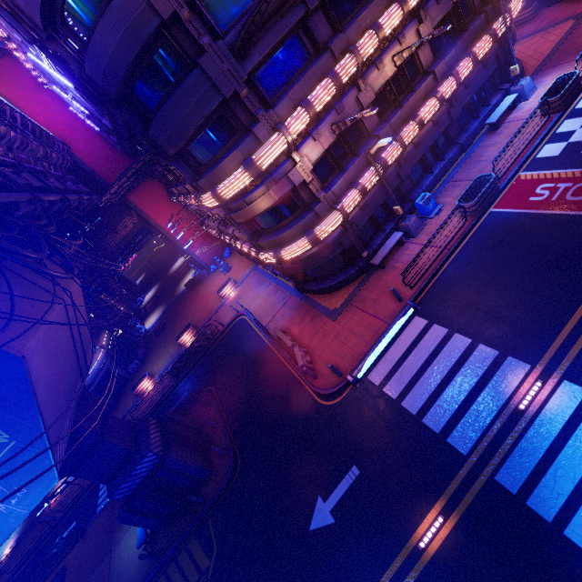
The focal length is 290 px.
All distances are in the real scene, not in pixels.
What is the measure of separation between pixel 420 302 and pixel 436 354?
117 inches

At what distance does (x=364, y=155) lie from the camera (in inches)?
622

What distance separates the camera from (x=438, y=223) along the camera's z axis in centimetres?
1658

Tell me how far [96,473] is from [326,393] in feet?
38.6

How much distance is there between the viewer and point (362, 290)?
17.2 metres

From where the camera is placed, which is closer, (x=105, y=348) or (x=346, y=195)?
(x=346, y=195)

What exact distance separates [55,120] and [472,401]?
38754 millimetres

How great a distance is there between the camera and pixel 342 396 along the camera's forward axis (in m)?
14.0

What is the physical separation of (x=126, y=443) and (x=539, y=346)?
18.4 meters

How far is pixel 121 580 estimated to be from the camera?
51.1 ft

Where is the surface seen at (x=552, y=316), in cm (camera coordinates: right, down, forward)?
(934, 89, 1039)

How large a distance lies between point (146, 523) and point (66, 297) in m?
12.3

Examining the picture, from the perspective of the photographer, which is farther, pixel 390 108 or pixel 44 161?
pixel 44 161

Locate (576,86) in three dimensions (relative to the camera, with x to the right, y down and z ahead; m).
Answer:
(15.52, -11.08, 15.79)

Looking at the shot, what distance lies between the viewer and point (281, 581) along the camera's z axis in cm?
1080

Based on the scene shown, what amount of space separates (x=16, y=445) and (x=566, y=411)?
17.2 metres

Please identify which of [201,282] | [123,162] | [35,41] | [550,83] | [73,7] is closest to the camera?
[73,7]

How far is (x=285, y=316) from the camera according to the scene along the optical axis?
20.7 m

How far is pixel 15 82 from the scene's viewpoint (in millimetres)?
25531

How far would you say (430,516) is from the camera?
920 cm

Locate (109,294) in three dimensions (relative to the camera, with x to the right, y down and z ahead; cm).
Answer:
(-2957, 52, 4744)

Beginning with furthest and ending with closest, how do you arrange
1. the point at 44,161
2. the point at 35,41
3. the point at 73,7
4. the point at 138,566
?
the point at 44,161 > the point at 138,566 > the point at 35,41 > the point at 73,7

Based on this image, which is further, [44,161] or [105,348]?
[105,348]
